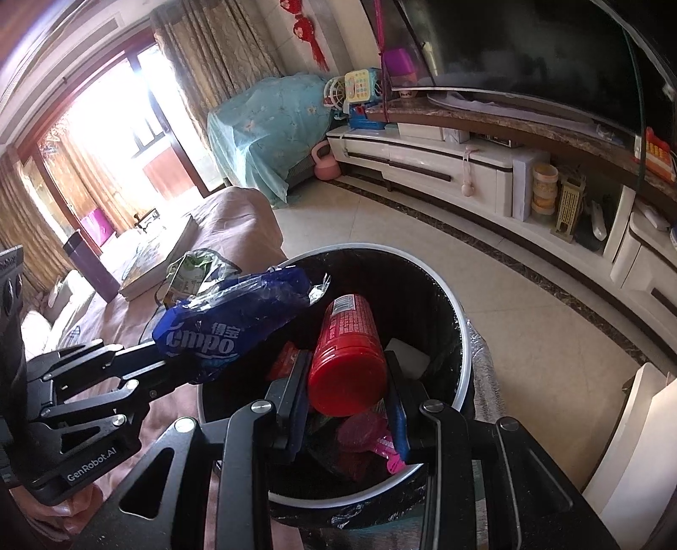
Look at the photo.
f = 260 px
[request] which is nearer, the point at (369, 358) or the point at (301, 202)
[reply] the point at (369, 358)
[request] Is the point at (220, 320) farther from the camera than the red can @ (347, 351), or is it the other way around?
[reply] the point at (220, 320)
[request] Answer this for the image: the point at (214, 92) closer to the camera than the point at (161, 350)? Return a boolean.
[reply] false
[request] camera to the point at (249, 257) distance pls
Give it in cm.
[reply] 33.5 cm
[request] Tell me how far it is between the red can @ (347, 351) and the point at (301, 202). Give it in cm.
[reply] 153.3 cm
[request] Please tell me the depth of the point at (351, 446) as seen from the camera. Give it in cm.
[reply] 17.9 cm
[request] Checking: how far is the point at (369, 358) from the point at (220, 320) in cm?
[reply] 9.3 cm
